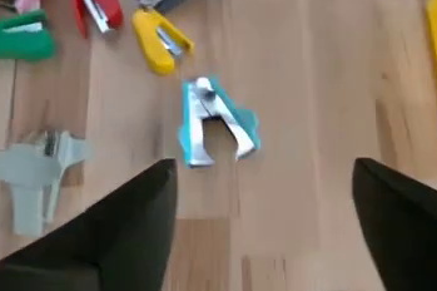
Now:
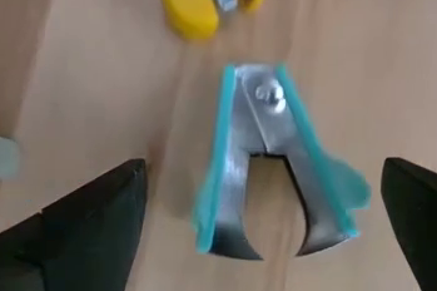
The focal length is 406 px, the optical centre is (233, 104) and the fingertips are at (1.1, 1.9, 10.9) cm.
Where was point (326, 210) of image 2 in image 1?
[244, 136]
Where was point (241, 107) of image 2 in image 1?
[193, 99]
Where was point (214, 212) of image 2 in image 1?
[190, 142]
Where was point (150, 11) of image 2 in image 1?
[140, 65]
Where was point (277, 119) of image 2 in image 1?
[213, 101]
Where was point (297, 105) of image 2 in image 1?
[221, 92]
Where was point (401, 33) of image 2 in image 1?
[272, 45]
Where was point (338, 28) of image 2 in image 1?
[238, 51]
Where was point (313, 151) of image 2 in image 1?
[233, 110]
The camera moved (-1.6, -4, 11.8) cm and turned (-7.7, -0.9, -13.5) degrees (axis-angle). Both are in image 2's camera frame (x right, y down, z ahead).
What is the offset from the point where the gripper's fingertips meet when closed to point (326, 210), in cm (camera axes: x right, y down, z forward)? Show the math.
Match in image 1: (244, 136)
Lens distortion: small
With the camera's turn undone = (244, 136) rotated by (7.7, 0.9, 13.5) degrees = (249, 84)
Shift in y = 84 - 210 = -126 px
Pixels from centre = 84 - 104 = -20 px
Depth = (focal length · move down - pixels from centre · move ahead) / shift = (406 · (-4) - (-20) · 11.8) / (-126) = (-1624 - (-236)) / (-126) = -1388 / (-126) = 11.0 cm
Right of the camera = (x - centre x) · depth / focal length = (326 - 233) · 11.0 / 406 = 2.5 cm
Down from the camera = (y - centre y) · depth / focal length = (210 - 104) · 11.0 / 406 = 2.9 cm
From the fingertips = (right, down, depth) - fingertips = (2.5, 2.9, 11.0) - (1.1, 1.9, 10.9) = (1.4, 1.0, 0.1) cm
Between the fingers? yes
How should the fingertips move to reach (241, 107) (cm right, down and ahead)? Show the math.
Match in image 1: (193, 99)
Lens distortion: small
With the camera's turn undone = (193, 99) rotated by (7.7, 0.9, 13.5) degrees = (208, 36)
Shift in y = 36 - 107 = -71 px
Pixels from centre = 36 - 104 = -68 px
Depth = (focal length · move down - pixels from centre · move ahead) / shift = (406 · (-4) - (-68) · 11.8) / (-71) = (-1624 - (-802.4)) / (-71) = -821.6 / (-71) = 11.6 cm
Right of the camera = (x - centre x) · depth / focal length = (241 - 233) · 11.6 / 406 = 0.2 cm
Down from the camera = (y - centre y) · depth / focal length = (107 - 104) · 11.6 / 406 = 0.1 cm
From the fingertips = (right, down, depth) - fingertips = (0.2, 0.1, 11.6) - (1.1, 1.9, 10.9) = (-0.9, -1.8, 0.7) cm
Between the fingers? maybe
